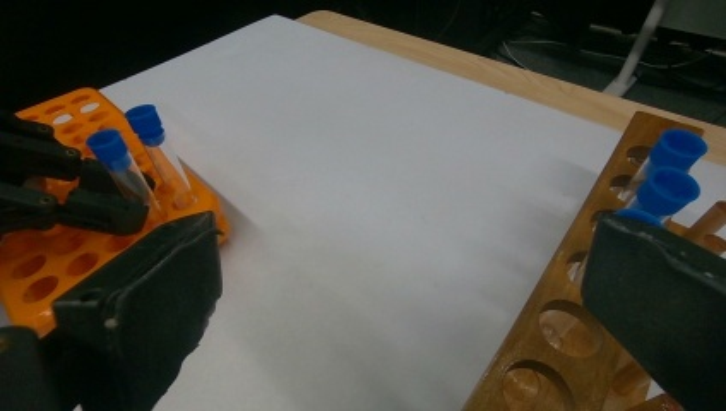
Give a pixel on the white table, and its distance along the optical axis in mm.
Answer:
(360, 172), 331 mm

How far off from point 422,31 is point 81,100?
1437mm

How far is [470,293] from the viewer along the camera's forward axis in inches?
9.61

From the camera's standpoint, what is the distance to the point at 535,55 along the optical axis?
1.735 meters

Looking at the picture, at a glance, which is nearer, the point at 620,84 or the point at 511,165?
the point at 511,165

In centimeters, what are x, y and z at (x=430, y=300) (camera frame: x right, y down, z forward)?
(4.4, 6.2, 24.3)

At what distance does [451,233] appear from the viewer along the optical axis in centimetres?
27.8

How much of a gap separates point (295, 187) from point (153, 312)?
10.42 inches

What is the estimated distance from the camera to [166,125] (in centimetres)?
40.0

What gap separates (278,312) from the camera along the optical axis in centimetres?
24.4

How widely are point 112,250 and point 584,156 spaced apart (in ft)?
1.217

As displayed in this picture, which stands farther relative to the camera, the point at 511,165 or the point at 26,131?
the point at 511,165

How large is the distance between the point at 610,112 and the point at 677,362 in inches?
16.55

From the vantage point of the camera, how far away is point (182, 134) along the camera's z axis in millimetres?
387

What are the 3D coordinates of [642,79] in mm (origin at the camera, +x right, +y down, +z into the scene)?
(1175, -525, 1546)

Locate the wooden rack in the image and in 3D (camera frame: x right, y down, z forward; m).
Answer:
(565, 334), at (0.079, 0.050, 0.143)

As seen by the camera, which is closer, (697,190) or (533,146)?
(697,190)

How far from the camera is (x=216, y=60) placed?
49.9 cm

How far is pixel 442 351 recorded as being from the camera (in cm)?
22.0
